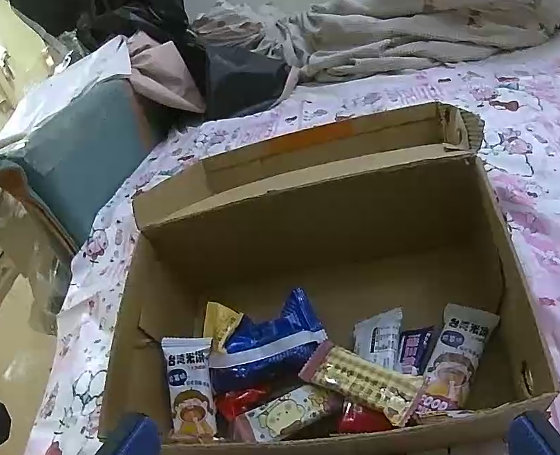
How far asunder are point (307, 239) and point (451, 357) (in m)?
0.151

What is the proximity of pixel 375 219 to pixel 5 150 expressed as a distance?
0.954 m

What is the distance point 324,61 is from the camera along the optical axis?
1.012 metres

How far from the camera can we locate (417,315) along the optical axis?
0.322 meters

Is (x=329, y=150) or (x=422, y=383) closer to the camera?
(x=422, y=383)

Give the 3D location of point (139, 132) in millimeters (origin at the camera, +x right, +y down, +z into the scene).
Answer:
(-336, -234, 967)

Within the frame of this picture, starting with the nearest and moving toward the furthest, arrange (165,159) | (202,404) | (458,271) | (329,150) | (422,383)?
(422,383), (202,404), (458,271), (329,150), (165,159)

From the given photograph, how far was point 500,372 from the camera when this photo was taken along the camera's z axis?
0.853 ft

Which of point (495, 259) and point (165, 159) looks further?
point (165, 159)

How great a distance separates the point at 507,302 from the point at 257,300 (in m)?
0.221

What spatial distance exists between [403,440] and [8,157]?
0.646 metres

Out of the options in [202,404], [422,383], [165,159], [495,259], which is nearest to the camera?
[422,383]

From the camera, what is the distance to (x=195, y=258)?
14.77 inches

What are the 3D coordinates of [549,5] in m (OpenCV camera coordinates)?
(0.628, -0.585, 0.795)

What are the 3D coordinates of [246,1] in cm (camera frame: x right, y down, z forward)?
(-16.0, -92.4, 156.0)

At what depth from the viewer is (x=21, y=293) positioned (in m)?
1.838

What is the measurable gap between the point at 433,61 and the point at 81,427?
969mm

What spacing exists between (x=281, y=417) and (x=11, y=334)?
1.768 metres

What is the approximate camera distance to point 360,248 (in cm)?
36.1

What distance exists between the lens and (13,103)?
105.44 inches

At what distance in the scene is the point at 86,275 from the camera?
61.8 cm

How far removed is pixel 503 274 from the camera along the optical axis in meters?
0.252

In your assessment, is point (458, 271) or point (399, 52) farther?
point (399, 52)
